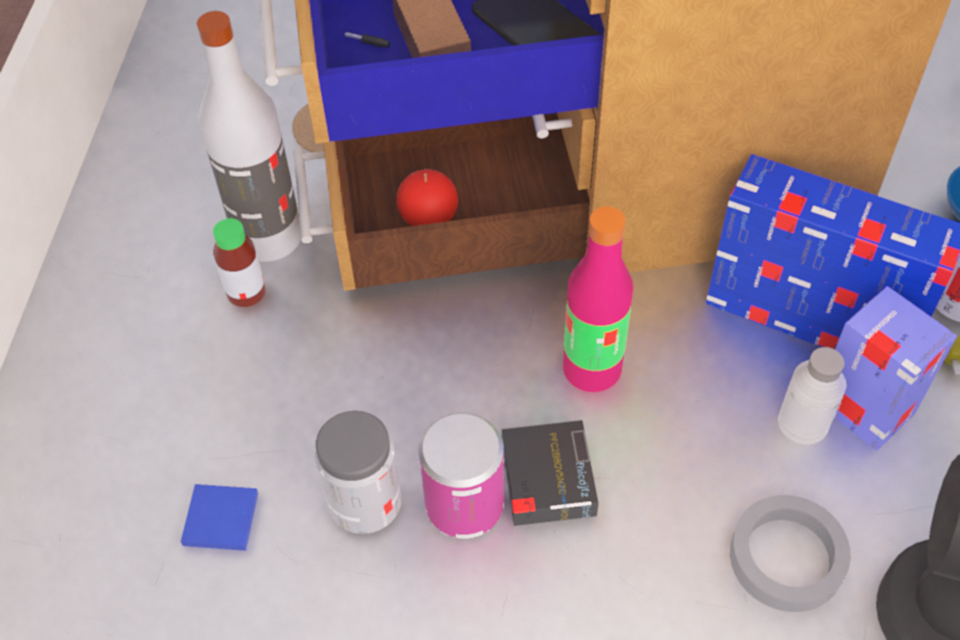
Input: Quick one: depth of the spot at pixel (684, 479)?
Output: about 114.3 centimetres
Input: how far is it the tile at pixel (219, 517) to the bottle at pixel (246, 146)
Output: about 35.5 centimetres
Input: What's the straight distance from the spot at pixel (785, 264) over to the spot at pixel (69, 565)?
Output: about 72.9 centimetres
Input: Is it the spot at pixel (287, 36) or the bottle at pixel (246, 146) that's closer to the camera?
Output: the bottle at pixel (246, 146)
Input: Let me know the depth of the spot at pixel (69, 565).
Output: about 110.4 centimetres
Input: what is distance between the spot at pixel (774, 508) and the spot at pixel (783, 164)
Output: about 32.3 centimetres
